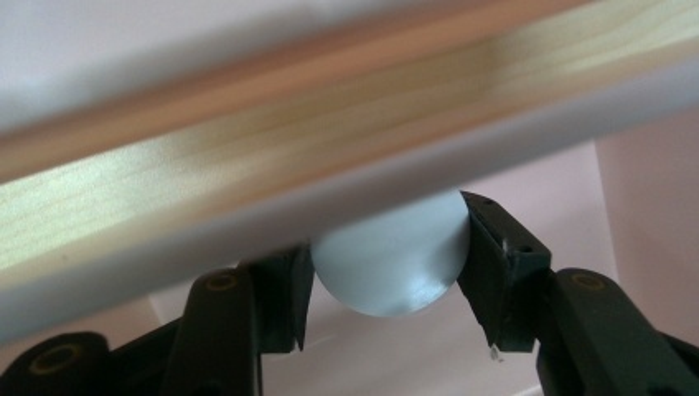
depth check: the point at (604,116) vs the pale blue-white ball, which is farther the point at (604,116)
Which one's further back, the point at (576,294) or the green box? The camera can't see the green box from here.
